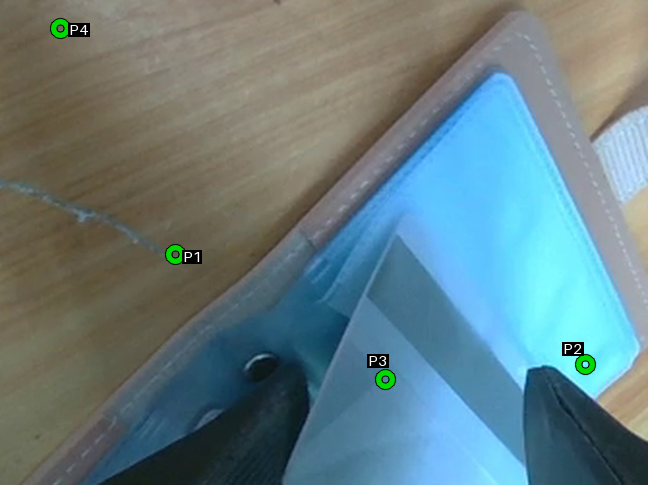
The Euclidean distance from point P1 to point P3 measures 2 inches.
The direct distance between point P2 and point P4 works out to 6 inches.
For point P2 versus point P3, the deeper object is point P2.
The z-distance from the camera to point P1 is 5 inches.
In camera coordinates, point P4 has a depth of 5 inches.
